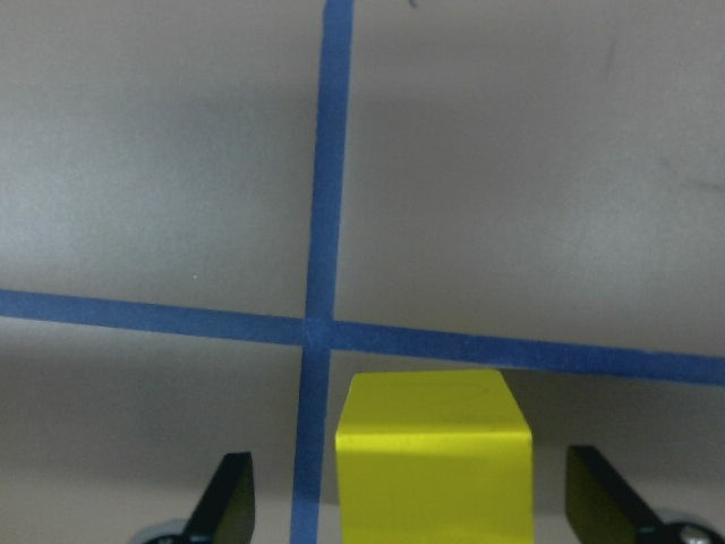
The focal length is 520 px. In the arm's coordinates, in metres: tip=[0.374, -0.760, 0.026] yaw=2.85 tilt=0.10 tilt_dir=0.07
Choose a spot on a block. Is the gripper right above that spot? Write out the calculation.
Block: at (434, 444)
Going straight down, the gripper lands at: (406, 462)
Offset right in the picture ≈ 0.008 m
Offset up in the picture ≈ 0.022 m
Picture right, in the arm's axes = (cos(yaw), sin(yaw)) = (cos(2.85), sin(2.85)) = (-0.958, 0.287)
Picture up, in the arm's axes = (-sin(yaw), cos(yaw)) = (-0.287, -0.958)
Move = offset right × picture right + offset up × picture up = 0.008 × (-0.958, 0.287) + 0.022 × (-0.287, -0.958) = (-0.014, -0.019) m
Target = tip + move = (0.374, -0.760) + (-0.014, -0.019) = (0.360, -0.779) m
Distance to move = √((-0.014)² + (-0.019)²) = 0.024 m
Lined up (within 0.02 m)? 0.024 ≥ 0.02, so no
